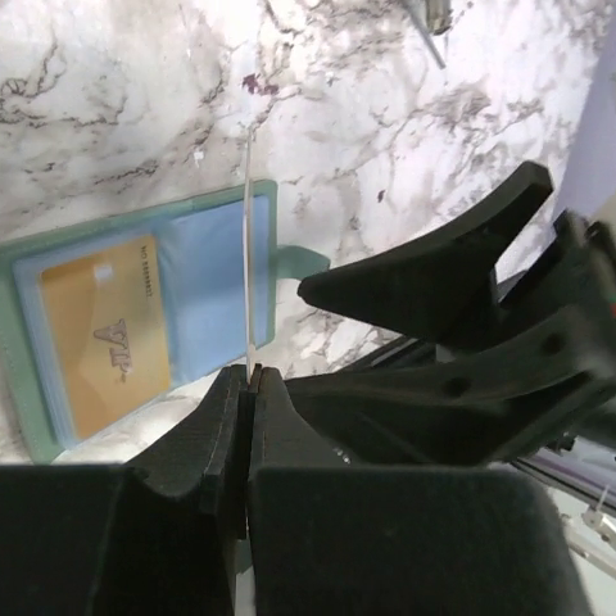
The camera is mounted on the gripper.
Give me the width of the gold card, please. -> 5.4 cm
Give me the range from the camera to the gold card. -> 21.7 cm
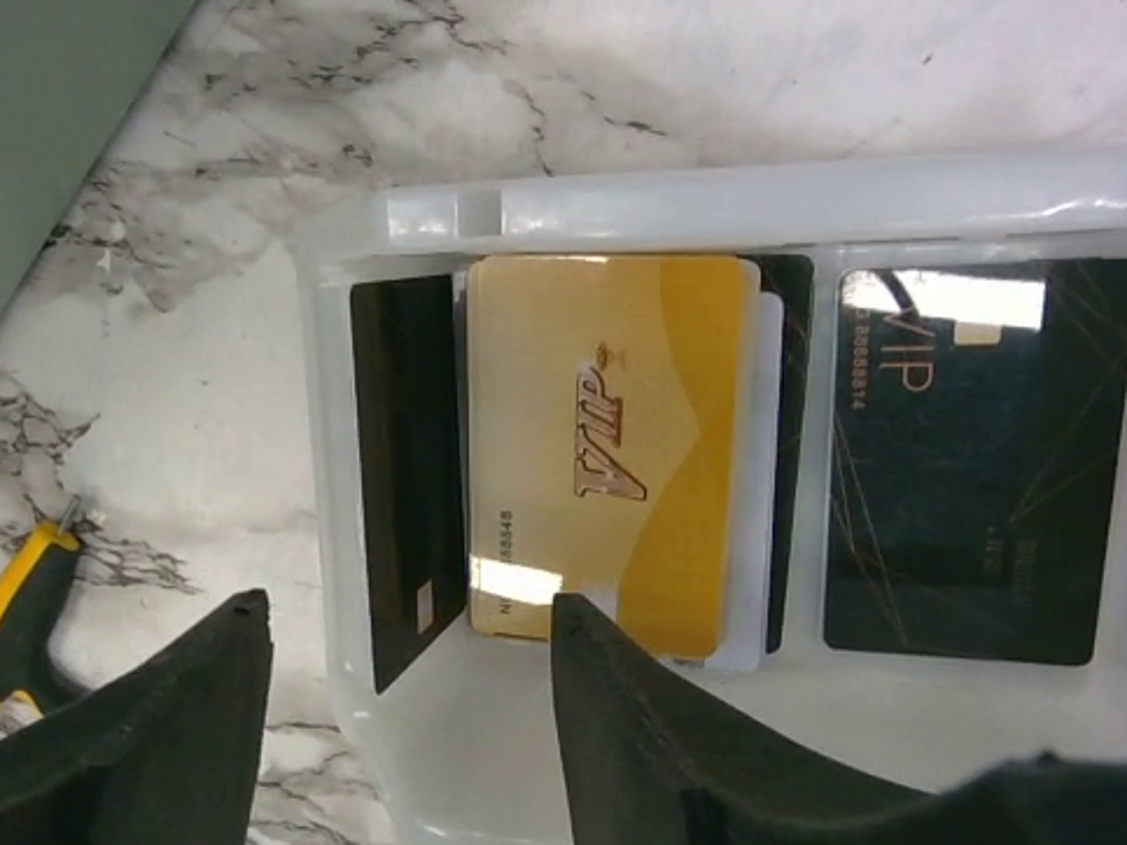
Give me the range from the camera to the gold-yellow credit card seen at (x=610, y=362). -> 19.1 cm
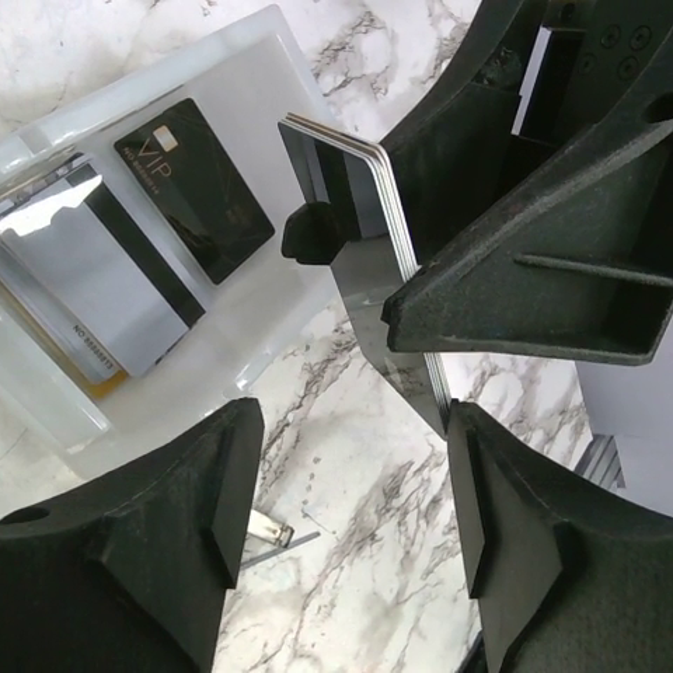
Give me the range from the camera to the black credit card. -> 28.2 cm
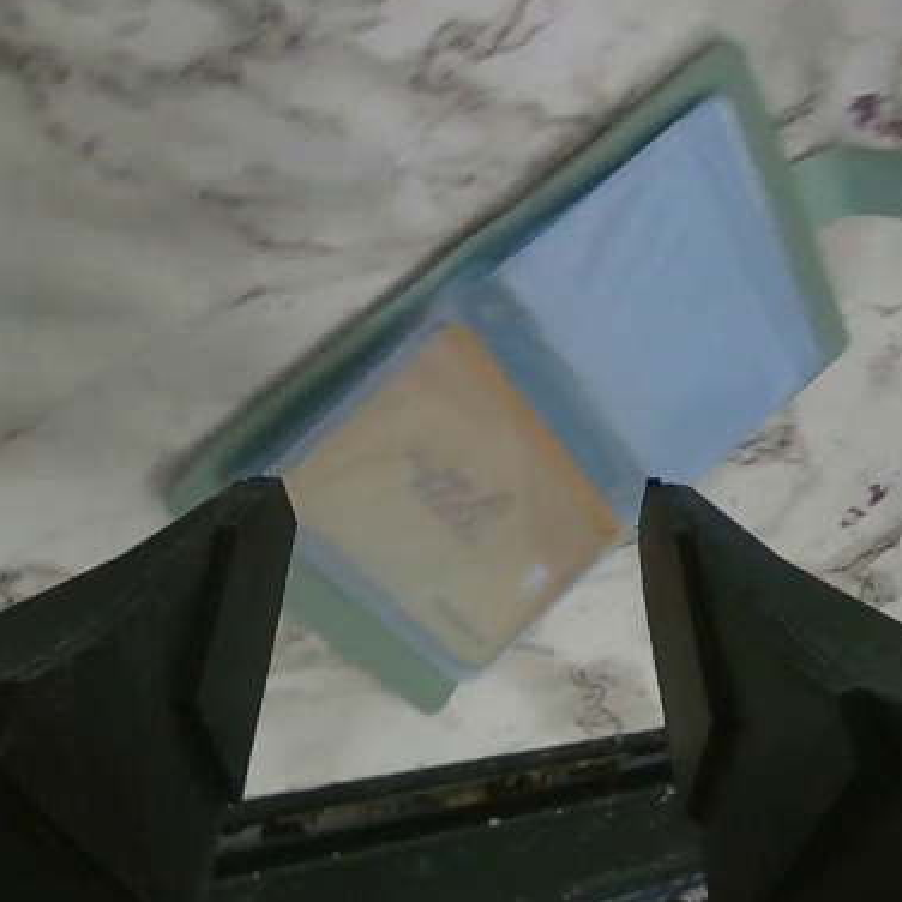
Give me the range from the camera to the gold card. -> 21.7 cm
